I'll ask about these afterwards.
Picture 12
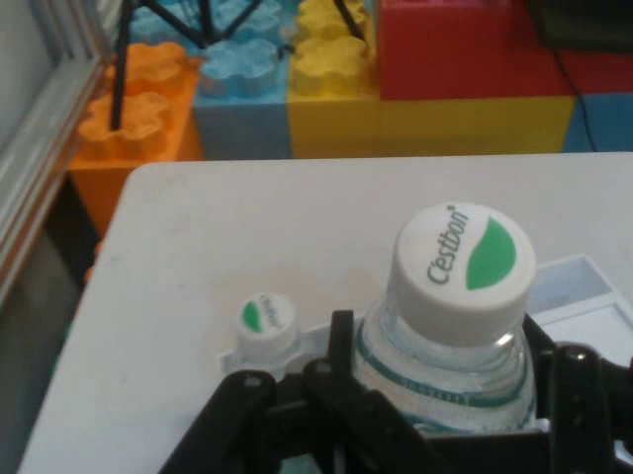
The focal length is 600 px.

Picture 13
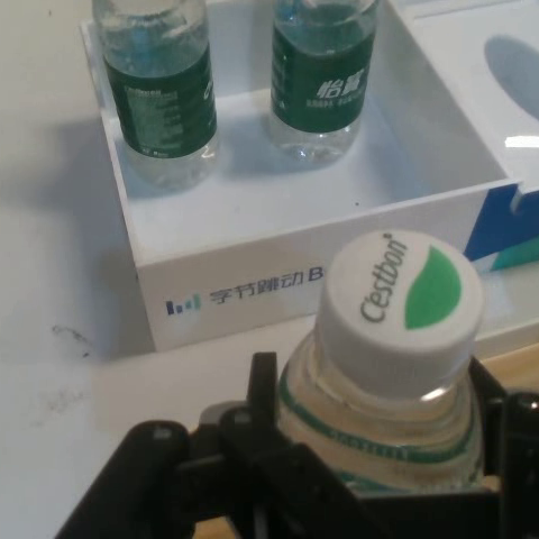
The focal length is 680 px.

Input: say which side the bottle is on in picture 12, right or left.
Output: right
